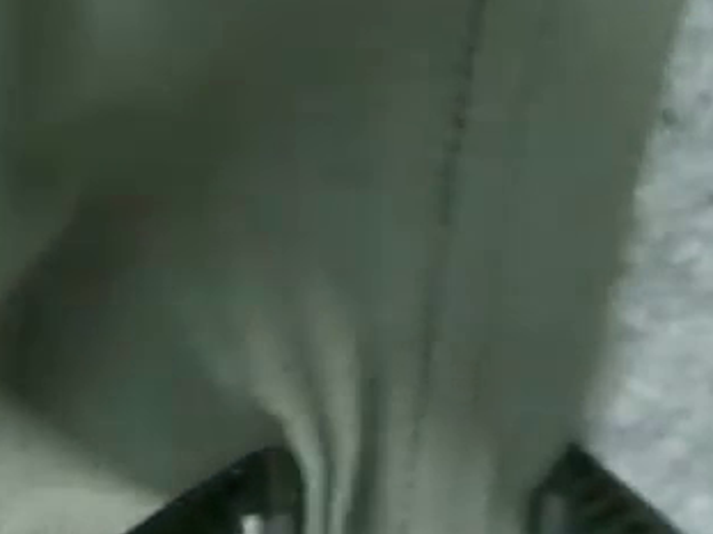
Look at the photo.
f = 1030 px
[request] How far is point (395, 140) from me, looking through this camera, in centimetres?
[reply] 10.7cm
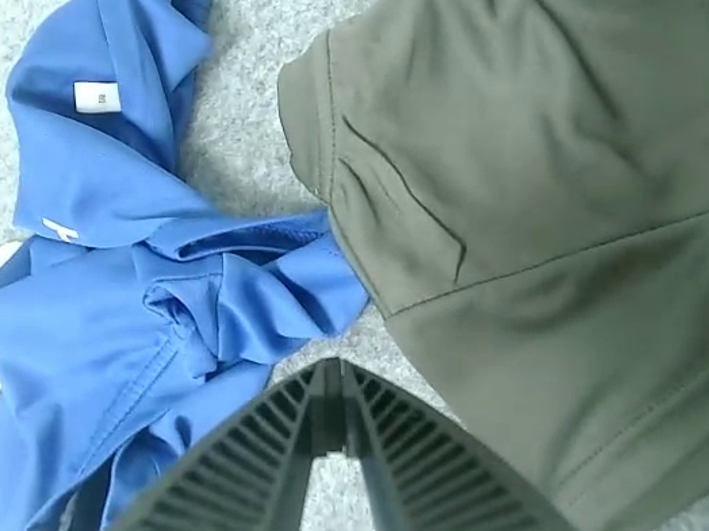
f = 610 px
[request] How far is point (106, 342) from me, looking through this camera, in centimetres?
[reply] 26.3cm
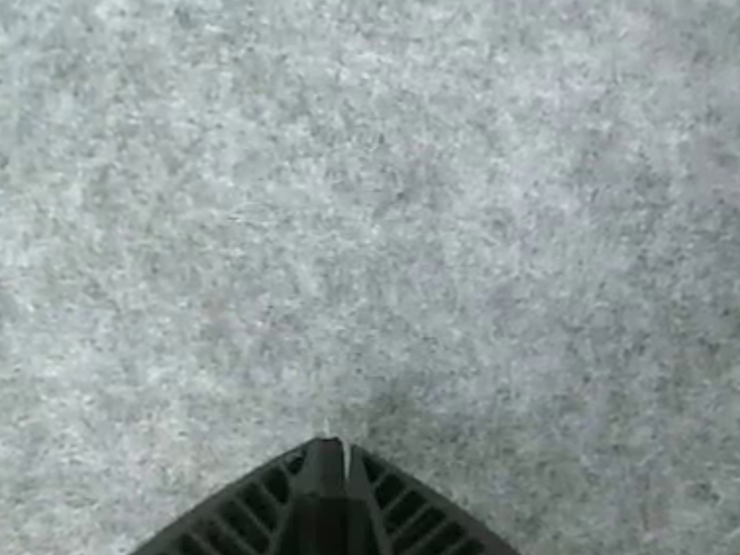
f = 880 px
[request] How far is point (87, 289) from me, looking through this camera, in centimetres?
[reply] 14.5cm
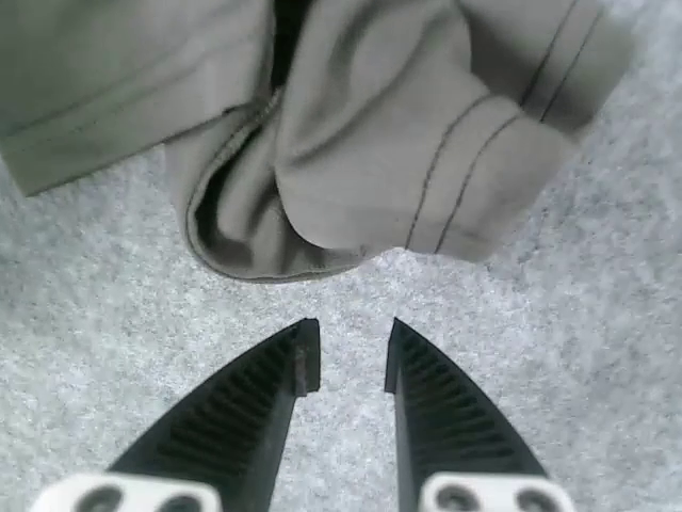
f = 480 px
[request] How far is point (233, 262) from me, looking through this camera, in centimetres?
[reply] 16.4cm
